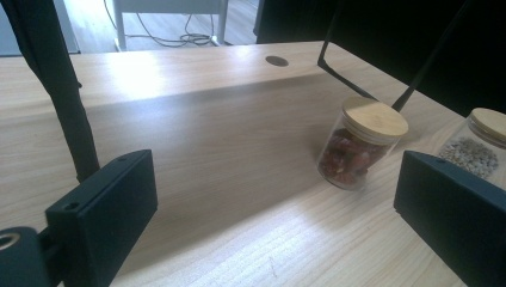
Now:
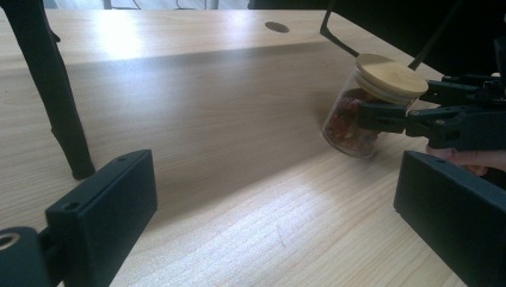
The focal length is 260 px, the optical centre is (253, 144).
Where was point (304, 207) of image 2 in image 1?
[296, 239]
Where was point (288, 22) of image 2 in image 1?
[287, 55]
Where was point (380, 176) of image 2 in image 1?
[369, 207]
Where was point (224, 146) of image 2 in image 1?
[225, 181]
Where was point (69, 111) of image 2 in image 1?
[92, 161]
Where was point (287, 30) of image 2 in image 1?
[286, 63]
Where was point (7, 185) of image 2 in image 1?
[37, 222]
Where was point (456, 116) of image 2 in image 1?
moved
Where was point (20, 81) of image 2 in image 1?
[48, 125]
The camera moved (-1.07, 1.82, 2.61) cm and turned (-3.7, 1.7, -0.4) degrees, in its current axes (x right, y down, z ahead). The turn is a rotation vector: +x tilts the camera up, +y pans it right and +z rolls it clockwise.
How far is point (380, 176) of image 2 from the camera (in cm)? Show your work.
Same point in image 1: (369, 207)
Lens distortion: small
Corrected for the turn = (369, 207) rotated by (3.7, -1.7, 0.4) degrees = (358, 190)
Parallax in x = 358 - 380 = -22 px
Pixels from centre = 358 - 253 = 105 px
Depth = (focal length * move right - pixels from centre * move ahead) / parallax = (260 * (-1.07) - 105 * 2.61) / (-22) = (-278.2 - 274.05) / (-22) = -552.25 / (-22) = 25.1 cm
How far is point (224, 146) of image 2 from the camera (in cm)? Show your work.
Same point in image 1: (225, 181)
Lens distortion: small
Corrected for the turn = (225, 181) rotated by (3.7, -1.7, 0.4) degrees = (217, 164)
Parallax in y = 164 - 146 = 18 px
Pixels from centre = 164 - 144 = 20 px
Depth = (focal length * move down - pixels from centre * move ahead) / parallax = (260 * 1.82 - 20 * 2.61) / 18 = (473.2 - 52.2) / 18 = 421 / 18 = 23.4 cm
